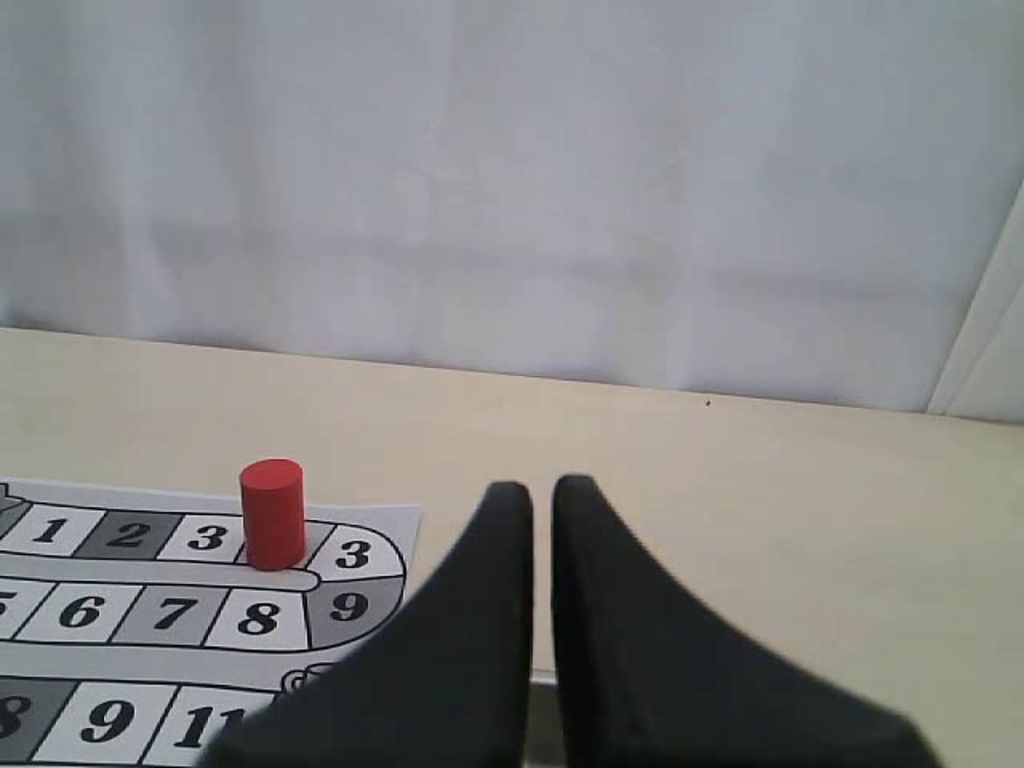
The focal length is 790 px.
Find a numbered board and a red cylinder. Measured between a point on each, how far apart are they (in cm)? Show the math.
Numbered board: at (144, 639), depth ~ 40.5 cm
Red cylinder: at (272, 480), depth ~ 44.5 cm
Difference in the image plane ~ 9.1 cm
Depth difference = 44.5 - 40.5 = 4.0 cm
Distance = sqrt(difference in the image plane**2 + depth difference**2) = sqrt(9.1**2 + 4.0**2) = 9.9 cm
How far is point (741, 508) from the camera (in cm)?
55.4
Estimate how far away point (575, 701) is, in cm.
9.3
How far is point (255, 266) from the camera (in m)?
0.722
